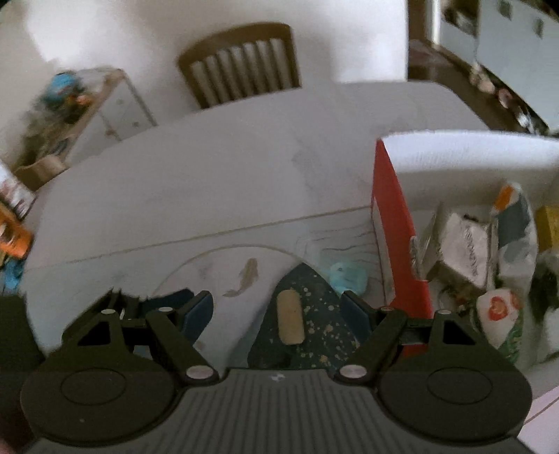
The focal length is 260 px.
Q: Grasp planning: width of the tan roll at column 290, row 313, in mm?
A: Approximately 23mm.
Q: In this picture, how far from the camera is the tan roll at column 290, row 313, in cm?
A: It's 22.6cm away.
